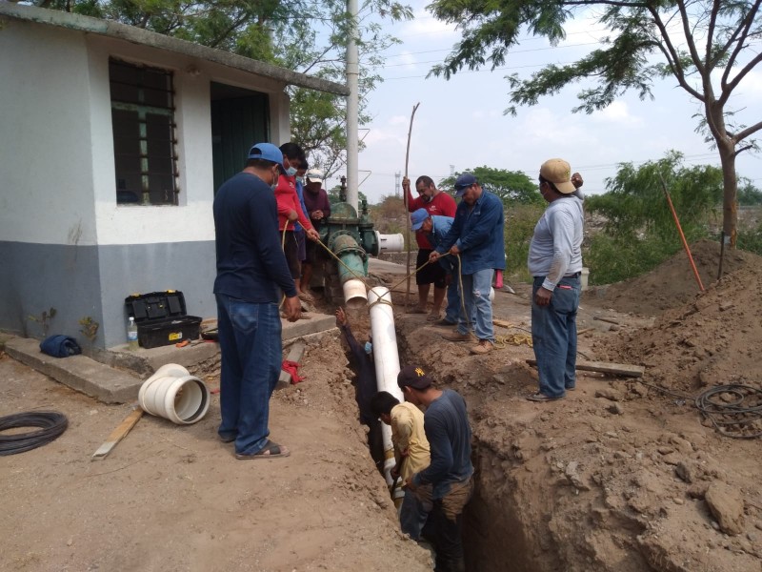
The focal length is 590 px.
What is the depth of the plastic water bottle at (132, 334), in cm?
560.5
